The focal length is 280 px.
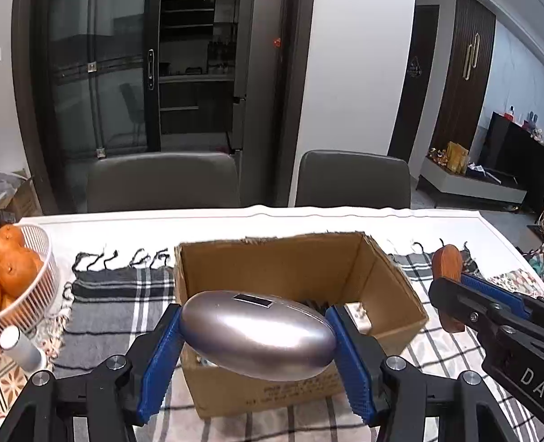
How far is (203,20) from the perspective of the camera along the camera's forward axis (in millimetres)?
2581

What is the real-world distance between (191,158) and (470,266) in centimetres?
70.7

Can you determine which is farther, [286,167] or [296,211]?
[286,167]

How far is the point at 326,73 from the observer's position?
4.082 ft

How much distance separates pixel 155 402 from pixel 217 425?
25.5 cm

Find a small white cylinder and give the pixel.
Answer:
(20, 347)

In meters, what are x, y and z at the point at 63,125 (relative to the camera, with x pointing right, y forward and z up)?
(-1.178, 1.182, 0.575)

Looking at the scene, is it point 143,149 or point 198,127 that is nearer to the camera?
point 143,149

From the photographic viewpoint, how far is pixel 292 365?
0.289 ft

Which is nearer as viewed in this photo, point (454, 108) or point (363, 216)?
point (363, 216)

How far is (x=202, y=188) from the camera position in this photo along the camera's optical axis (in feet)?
2.02

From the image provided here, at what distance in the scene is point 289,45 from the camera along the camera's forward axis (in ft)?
3.92

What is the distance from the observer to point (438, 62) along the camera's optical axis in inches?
83.53

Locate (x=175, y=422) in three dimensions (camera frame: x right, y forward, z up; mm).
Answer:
(-110, 243, -232)

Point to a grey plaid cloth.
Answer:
(110, 311)

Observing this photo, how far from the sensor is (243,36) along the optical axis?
127.3cm

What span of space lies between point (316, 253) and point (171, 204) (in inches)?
15.96

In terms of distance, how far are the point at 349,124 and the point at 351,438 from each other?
57.47 inches

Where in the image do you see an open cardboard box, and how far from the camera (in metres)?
(272, 262), 0.327 metres

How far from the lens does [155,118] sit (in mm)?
1297
